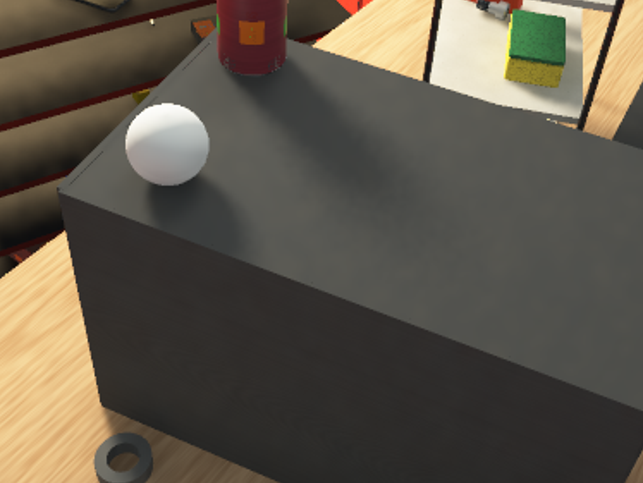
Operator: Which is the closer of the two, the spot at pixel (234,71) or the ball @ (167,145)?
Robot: The ball @ (167,145).
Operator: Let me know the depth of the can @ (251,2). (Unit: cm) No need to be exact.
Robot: About 81 cm.
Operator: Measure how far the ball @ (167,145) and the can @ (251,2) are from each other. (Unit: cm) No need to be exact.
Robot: About 17 cm.
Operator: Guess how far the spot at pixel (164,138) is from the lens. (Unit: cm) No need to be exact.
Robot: About 72 cm.
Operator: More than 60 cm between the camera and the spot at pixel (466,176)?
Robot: Yes.
